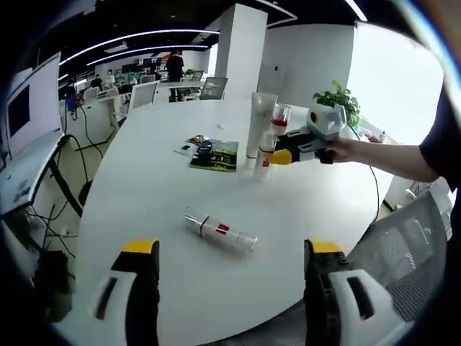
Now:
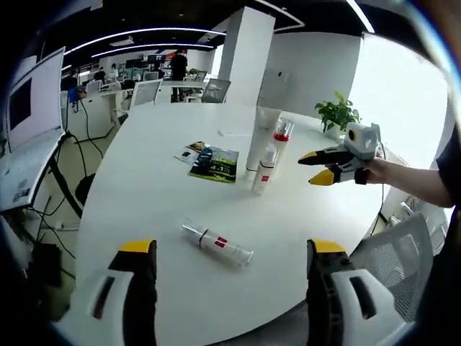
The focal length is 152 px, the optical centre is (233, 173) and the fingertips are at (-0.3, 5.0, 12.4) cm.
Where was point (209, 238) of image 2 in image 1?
[209, 227]
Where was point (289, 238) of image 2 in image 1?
[293, 223]
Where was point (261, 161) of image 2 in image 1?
[260, 146]
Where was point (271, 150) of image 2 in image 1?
[270, 134]
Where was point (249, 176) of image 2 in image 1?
[250, 164]
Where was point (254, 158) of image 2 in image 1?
[253, 145]
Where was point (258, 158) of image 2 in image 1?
[257, 144]
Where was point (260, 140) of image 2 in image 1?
[258, 126]
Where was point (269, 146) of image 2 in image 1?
[268, 131]
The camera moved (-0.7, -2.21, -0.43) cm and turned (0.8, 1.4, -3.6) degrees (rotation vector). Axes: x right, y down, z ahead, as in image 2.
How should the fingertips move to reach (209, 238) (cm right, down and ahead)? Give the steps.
Same point in image 1: (209, 227)
Lens distortion: too large to triangulate
Depth ≈ 21.8 cm
Right of the camera ≈ -3.6 cm
Down from the camera ≈ 10.0 cm
From the fingertips = (right, down, depth) - fingertips = (-3.6, 10.0, 21.8) - (-0.3, 5.0, 12.4) = (-3.3, 5.0, 9.4) cm
Is that point where the fingertips would close? no
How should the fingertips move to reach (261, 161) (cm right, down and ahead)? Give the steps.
Same point in image 1: (260, 146)
Lens distortion: small
Without the rotation = (260, 146) rotated by (-0.8, -1.4, 3.6) degrees = (258, 150)
Disparity in y = 150 - 161 = -11 px
Pixels from centre = 150 - 173 = -23 px
Depth = (focal length × move down - pixels from centre × move ahead) / disparity = (152 × (-2.21) - (-23) × (-0.43)) / (-11) = (-335.92 - 9.89) / (-11) = -345.81 / (-11) = 31.4 cm
Right of the camera = (x - centre x) × depth / focal length = (261 - 233) × 31.4 / 152 = 5.8 cm
Down from the camera = (y - centre y) × depth / focal length = (161 - 173) × 31.4 / 152 = -2.5 cm
From the fingertips = (right, down, depth) - fingertips = (5.8, -2.5, 31.4) - (-0.3, 5.0, 12.4) = (6.1, -7.5, 19.0) cm
Is that point where the fingertips would close? no
